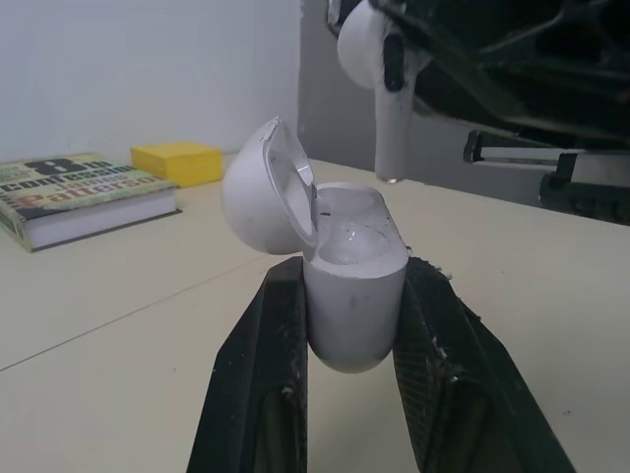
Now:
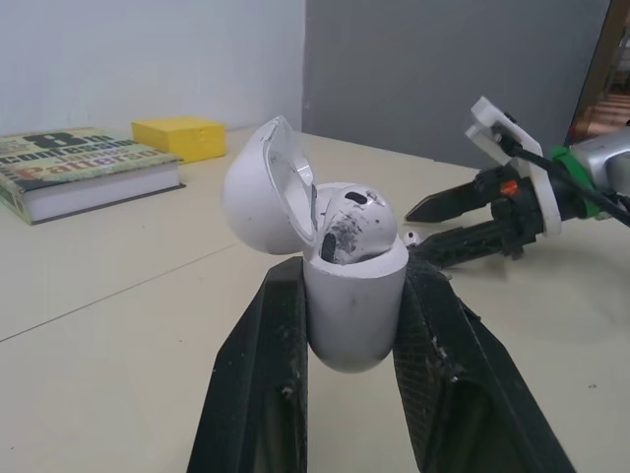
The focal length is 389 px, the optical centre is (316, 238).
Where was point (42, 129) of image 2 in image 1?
[43, 155]
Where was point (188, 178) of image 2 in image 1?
[185, 204]
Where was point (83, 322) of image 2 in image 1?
[81, 351]
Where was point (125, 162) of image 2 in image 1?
[123, 189]
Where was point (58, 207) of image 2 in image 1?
[58, 234]
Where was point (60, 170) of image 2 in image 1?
[60, 198]
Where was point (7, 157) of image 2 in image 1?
[9, 184]
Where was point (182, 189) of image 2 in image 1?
[179, 215]
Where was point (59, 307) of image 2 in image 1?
[58, 336]
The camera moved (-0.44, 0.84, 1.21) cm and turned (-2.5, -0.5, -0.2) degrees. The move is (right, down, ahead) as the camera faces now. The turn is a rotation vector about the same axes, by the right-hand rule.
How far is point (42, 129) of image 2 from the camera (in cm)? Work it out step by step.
Same point in image 1: (43, 155)
Lens distortion: small
With the camera's turn undone = (43, 155) rotated by (2.5, 0.5, 0.2) degrees = (46, 137)
Parallax in y = 137 - 129 = 8 px, too small to triangulate
Estimated depth ≈ 55.4 cm
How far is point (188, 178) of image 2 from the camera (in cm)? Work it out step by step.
Same point in image 1: (185, 204)
Lens distortion: small
With the camera's turn undone = (185, 204) rotated by (2.5, 0.5, 0.2) degrees = (188, 186)
Parallax in y = 186 - 178 = 8 px, too small to triangulate
Estimated depth ≈ 50.2 cm
